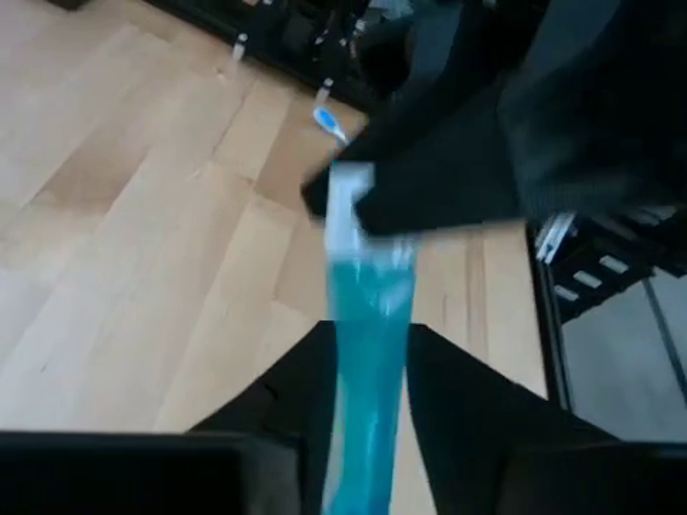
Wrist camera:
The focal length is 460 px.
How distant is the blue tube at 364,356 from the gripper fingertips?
0.4 cm
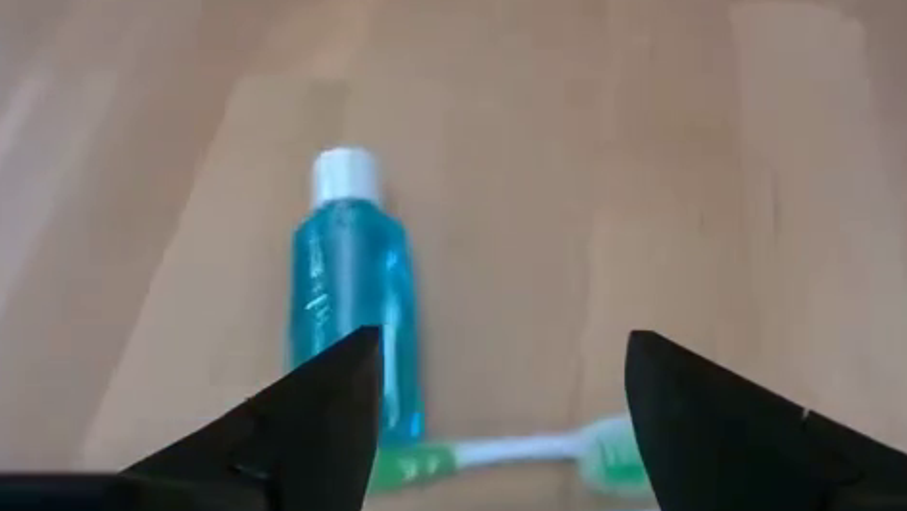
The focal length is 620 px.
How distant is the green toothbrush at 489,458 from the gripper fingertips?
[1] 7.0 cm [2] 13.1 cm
1
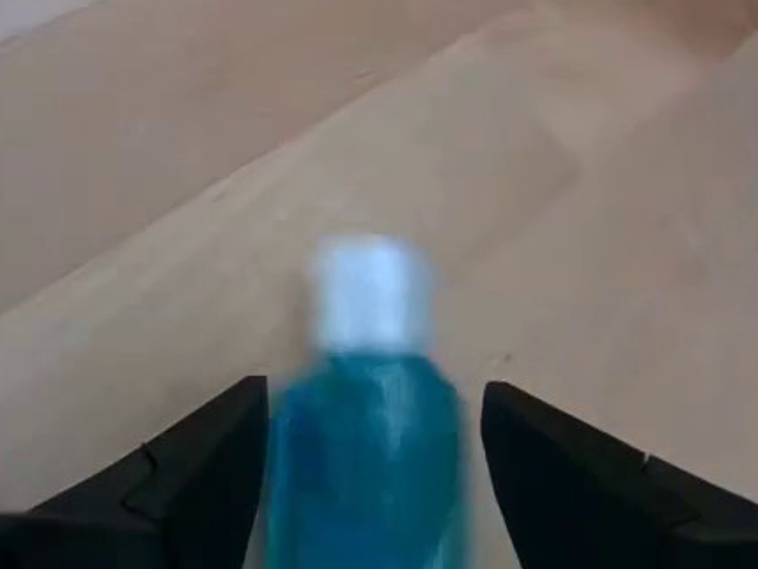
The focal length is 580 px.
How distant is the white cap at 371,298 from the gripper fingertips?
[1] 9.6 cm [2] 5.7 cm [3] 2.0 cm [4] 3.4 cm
3
